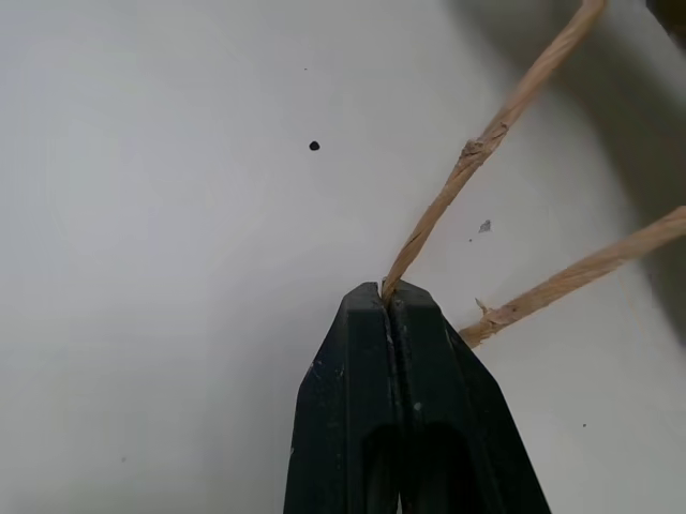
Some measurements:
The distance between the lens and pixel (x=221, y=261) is 10.5 centimetres.
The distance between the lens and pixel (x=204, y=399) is 9.3 centimetres.
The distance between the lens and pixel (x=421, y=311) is 7.5 centimetres.
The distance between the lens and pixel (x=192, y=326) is 9.8 centimetres.
